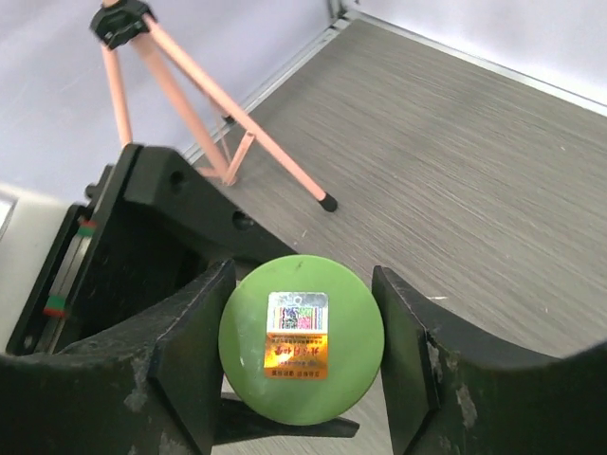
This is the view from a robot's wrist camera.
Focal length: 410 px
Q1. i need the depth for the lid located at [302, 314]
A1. 12.1 centimetres

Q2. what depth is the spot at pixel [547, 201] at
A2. 48.1 centimetres

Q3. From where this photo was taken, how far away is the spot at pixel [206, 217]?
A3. 15.0 centimetres

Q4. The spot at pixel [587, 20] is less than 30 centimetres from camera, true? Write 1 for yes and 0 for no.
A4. 0

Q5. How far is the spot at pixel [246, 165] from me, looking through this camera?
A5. 63.7 centimetres

